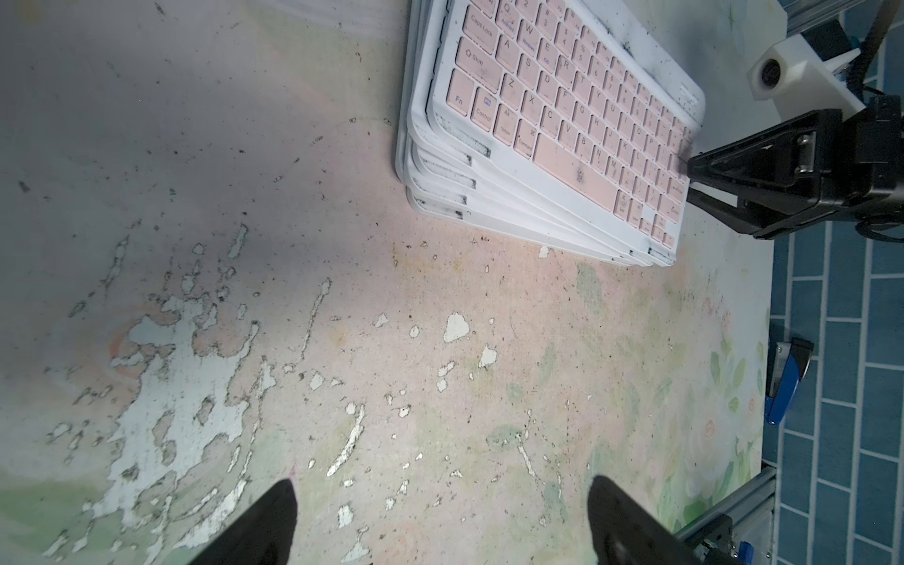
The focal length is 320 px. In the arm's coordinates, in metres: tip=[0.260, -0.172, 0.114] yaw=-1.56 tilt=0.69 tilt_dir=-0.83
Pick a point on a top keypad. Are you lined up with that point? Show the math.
Top keypad: pixel (578, 122)
Spot straight below the gripper: (353, 383)
Gap right in the picture ≈ 0.139 m
Gap up in the picture ≈ 0.154 m
Picture right, in the arm's axes = (cos(yaw), sin(yaw)) = (cos(-1.56), sin(-1.56)) = (0.011, -1.000)
Picture up, in the arm's axes = (-sin(yaw), cos(yaw)) = (1.000, 0.011)
Move = gap right × picture right + gap up × picture up = 0.139 × (0.011, -1.000) + 0.154 × (1.000, 0.011) = (0.156, -0.137) m
New position = tip + move = (0.260, -0.172) + (0.156, -0.137) = (0.416, -0.309) m
Distance to move = √(0.156² + (-0.137)²) = 0.208 m
Lined up (within 0.02 m)? 0.208 ≥ 0.02, so no
